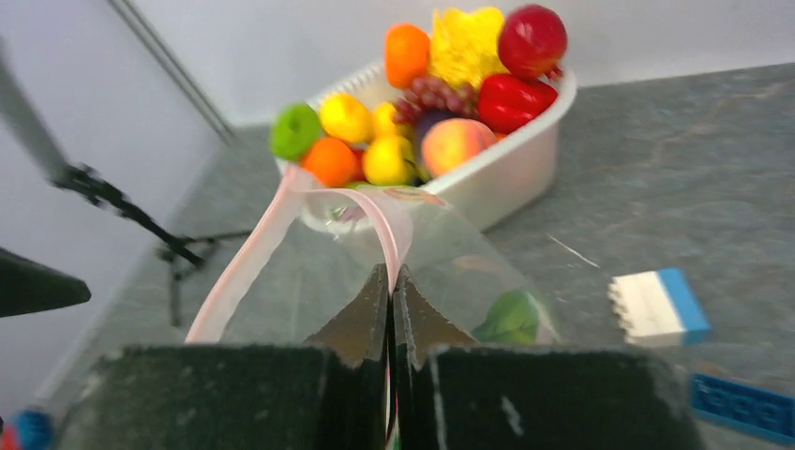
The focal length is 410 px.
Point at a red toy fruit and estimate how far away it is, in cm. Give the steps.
Position in the image: (533, 37)
Opposite edges: (500, 35), (565, 49)
Span in pixels = sqrt((565 - 500)^2 + (49 - 35)^2) = 66 px
Real span: about 6.9 cm
Depth = focal length * real span / span in pixels = 410 * 6.9 / 66 = 42.9 cm
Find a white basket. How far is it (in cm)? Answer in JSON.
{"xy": [498, 182], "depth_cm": 44.1}
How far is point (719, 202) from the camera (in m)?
0.446
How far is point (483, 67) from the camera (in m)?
0.495
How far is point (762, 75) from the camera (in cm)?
53.6
